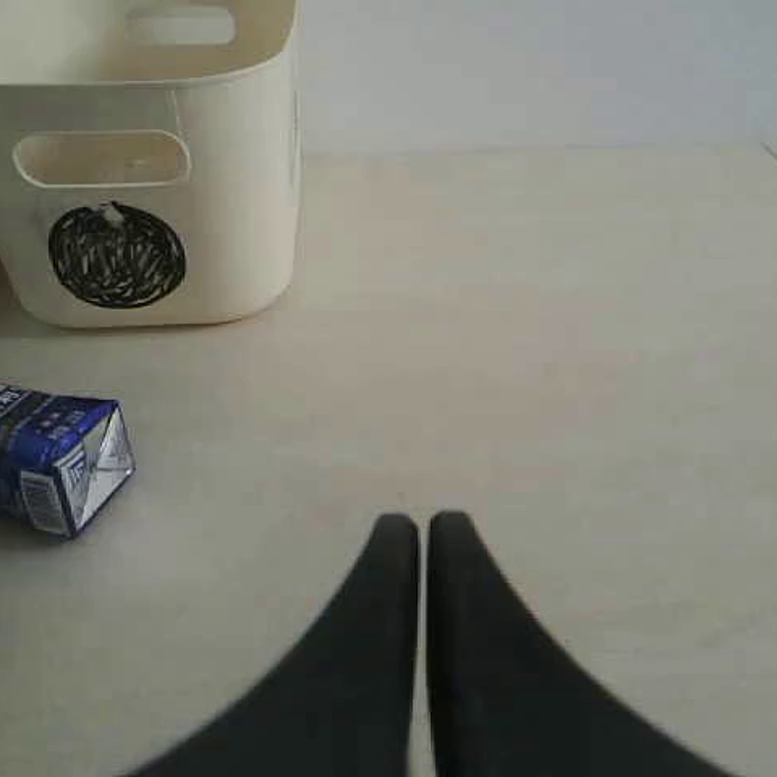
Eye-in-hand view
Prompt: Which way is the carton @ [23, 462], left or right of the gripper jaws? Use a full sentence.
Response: In this image, the carton @ [23, 462] sits on the gripper's left.

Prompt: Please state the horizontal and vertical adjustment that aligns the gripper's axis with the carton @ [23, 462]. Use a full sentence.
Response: Aligning the claw with the carton @ [23, 462] in the end effector's frame takes 156 millimeters left and 76 millimeters down.

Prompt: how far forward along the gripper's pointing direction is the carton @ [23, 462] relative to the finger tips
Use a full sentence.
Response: The gripper's remaining advance to be level with the carton @ [23, 462] is 179 millimeters.

